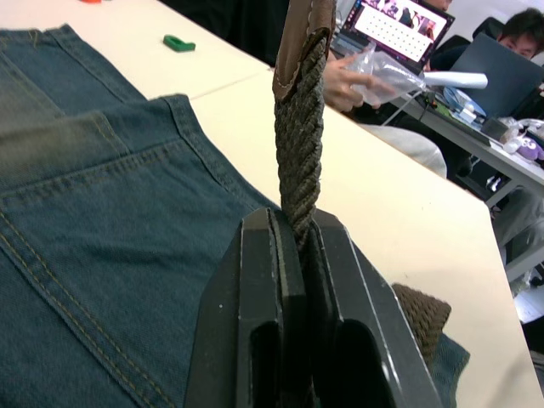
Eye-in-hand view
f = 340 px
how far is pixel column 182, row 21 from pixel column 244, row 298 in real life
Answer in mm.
around 611 millimetres
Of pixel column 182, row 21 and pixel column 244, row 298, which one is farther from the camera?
pixel column 182, row 21
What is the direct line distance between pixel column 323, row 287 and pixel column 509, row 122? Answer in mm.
around 1394 millimetres
